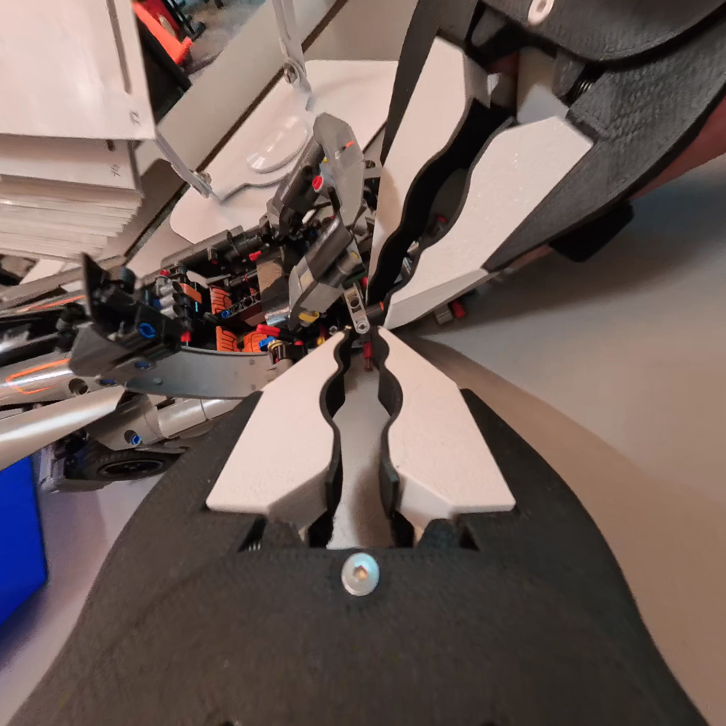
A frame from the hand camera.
- Please report the distance between the lens and the spot at pixel <530, 414>.
- 0.139 meters
- Please report the distance between the lens and the spot at pixel <13, 340>.
- 0.147 meters
- Please report the distance between the lens and the spot at pixel <257, 425>.
- 0.083 meters
